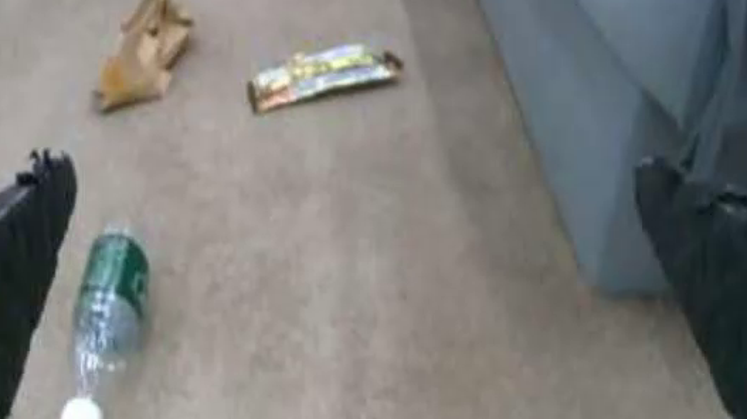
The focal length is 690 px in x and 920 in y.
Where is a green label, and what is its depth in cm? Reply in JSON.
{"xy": [115, 268], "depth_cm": 61.5}
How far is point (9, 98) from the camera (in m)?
0.915
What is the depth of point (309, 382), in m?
0.613
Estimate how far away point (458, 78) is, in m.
0.939
